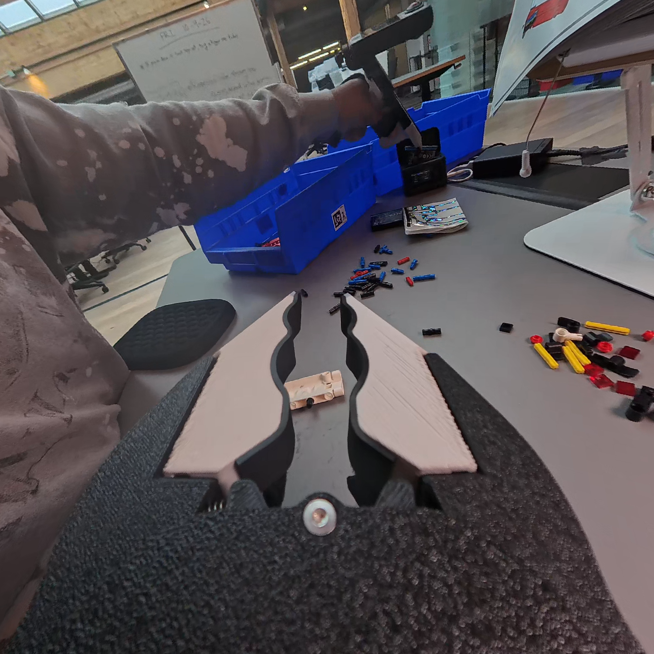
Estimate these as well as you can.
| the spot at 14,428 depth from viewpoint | 20.8 cm |
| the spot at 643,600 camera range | 12.3 cm |
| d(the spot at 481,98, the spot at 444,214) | 34.6 cm |
